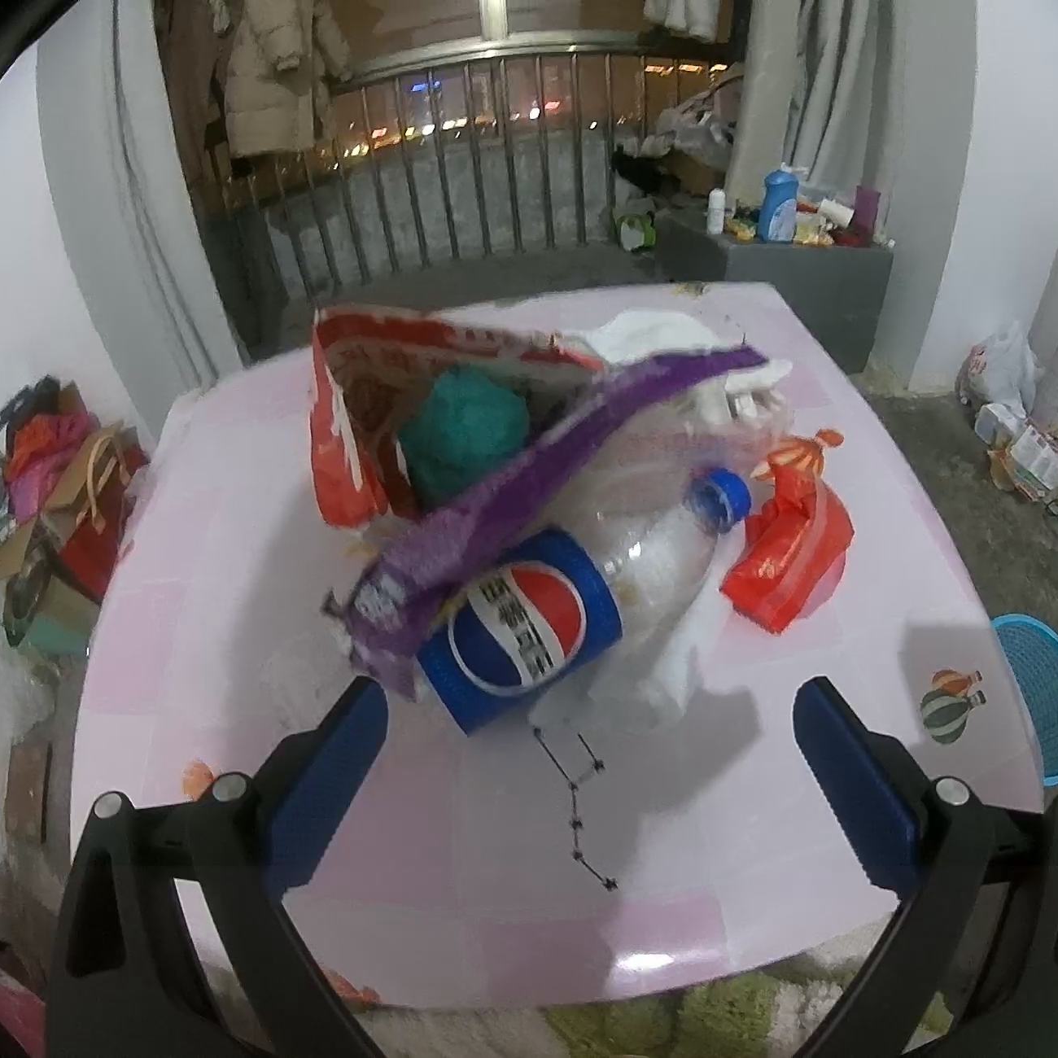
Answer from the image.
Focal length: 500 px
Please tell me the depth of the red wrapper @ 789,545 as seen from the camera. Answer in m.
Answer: 0.220 meters.
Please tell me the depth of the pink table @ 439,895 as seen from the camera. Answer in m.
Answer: 0.156 meters.
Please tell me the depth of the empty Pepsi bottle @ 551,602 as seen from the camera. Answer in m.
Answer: 0.178 meters.
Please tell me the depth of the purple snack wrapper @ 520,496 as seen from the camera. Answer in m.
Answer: 0.137 meters.
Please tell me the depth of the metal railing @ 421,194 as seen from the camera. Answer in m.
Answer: 1.699 meters.
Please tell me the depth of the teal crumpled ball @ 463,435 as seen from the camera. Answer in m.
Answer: 0.210 meters.
